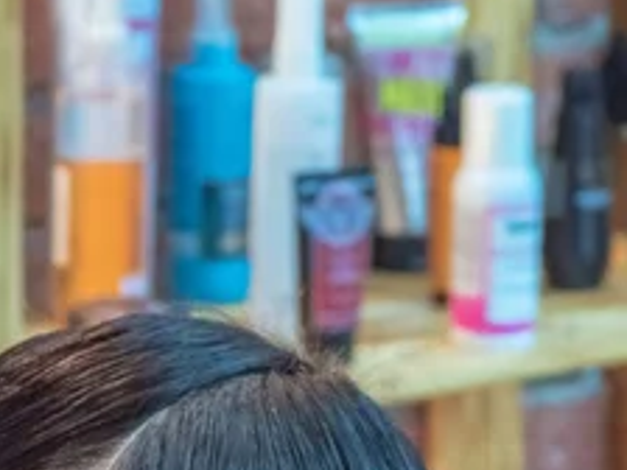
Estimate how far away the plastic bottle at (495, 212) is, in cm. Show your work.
Endpoints: (507, 82), (493, 342)
Physical span ≈ 14.0 cm
Span in the image = √((507 - 493)² + (342 - 82)²) = 260 px
Focal length ≈ 4400 px
Distance from the camera = focal length · physical span / span in the image = 4400 · 14.0 / 260 = 236.9 cm
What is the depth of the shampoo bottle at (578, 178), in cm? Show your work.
Endpoints: (580, 68), (575, 289)
Physical span ≈ 12.5 cm
Span in the image = √((580 - 575)² + (289 - 68)²) = 221 px
Distance from the camera = focal length · physical span / span in the image = 4400 · 12.5 / 221 = 248.9 cm
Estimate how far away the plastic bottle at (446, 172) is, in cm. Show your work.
Endpoints: (463, 48), (433, 297)
Physical span ≈ 13.8 cm
Span in the image = √((463 - 433)² + (297 - 48)²) = 251 px
Distance from the camera = focal length · physical span / span in the image = 4400 · 13.8 / 251 = 241.9 cm
